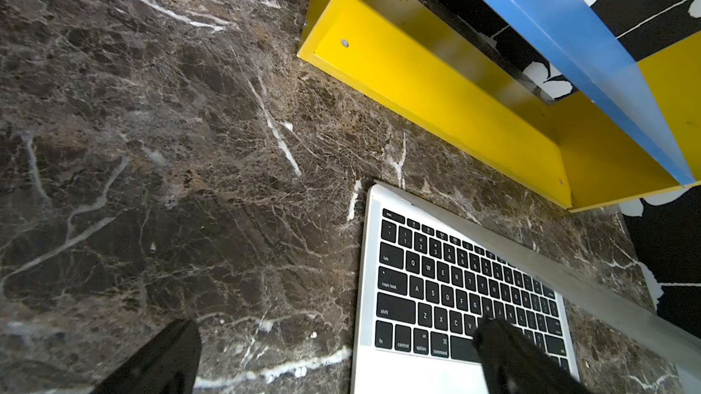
[request] Current distance from fingertips to the laptop? A rough figure will do.
[reply] That's about 20 centimeters.
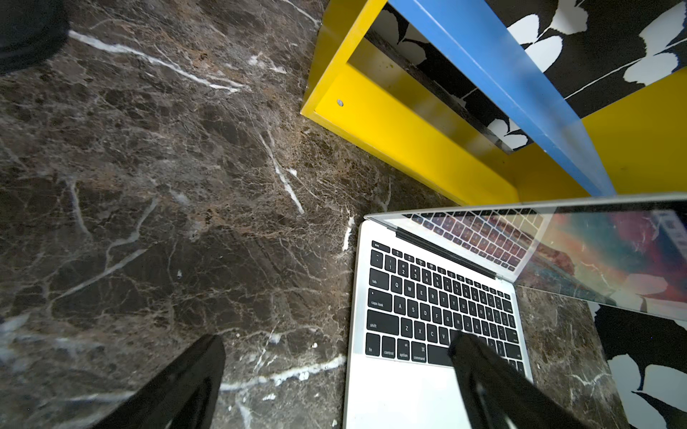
[request] Current distance from fingertips to the laptop? A rough figure will do.
[reply] That's about 25 centimeters.
